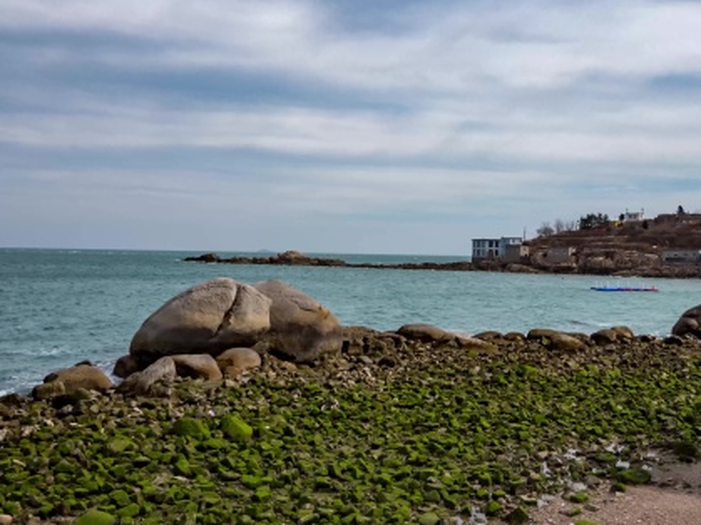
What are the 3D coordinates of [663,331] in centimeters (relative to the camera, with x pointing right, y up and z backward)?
(1366, -305, -3312)

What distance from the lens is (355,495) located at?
956 centimetres

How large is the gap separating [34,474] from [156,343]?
8.16 metres

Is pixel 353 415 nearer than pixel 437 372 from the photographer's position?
Yes

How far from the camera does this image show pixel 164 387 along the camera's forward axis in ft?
51.0

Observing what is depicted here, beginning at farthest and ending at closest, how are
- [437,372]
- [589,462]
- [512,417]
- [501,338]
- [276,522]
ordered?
1. [501,338]
2. [437,372]
3. [512,417]
4. [589,462]
5. [276,522]

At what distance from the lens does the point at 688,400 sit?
15.3 m

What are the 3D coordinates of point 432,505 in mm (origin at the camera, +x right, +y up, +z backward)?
(1001, -2964, -9410)

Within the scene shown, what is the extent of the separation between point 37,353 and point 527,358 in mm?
15994

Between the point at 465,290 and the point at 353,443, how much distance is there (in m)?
60.4

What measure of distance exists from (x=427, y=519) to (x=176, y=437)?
486cm

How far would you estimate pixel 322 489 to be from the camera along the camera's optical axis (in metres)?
9.99

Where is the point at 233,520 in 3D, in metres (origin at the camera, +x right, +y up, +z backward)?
(-1.29, -2.88, -8.77)

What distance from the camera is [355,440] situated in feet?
40.6

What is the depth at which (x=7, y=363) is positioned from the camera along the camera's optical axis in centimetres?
2404

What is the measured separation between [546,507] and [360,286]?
66.6 meters

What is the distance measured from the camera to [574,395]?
15.9 m

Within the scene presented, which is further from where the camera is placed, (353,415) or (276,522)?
(353,415)

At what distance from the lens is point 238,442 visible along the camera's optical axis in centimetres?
1198

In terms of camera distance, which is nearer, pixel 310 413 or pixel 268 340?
pixel 310 413

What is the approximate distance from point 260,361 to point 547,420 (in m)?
7.36

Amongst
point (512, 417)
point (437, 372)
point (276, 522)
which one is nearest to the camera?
point (276, 522)

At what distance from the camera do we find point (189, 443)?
11.6 m
